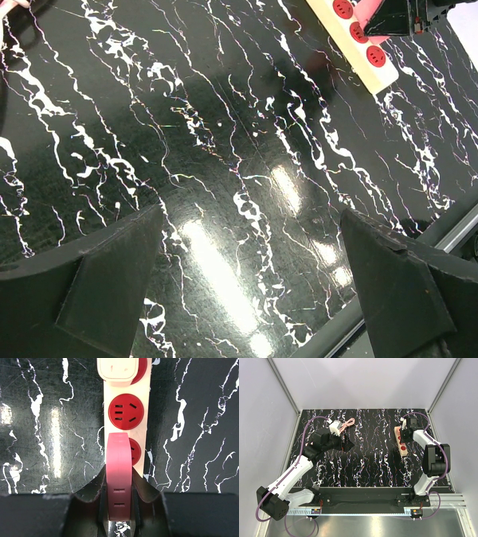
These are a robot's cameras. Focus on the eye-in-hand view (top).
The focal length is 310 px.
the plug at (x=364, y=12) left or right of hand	right
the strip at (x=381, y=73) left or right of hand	right
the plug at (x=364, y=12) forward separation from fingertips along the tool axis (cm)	38.3
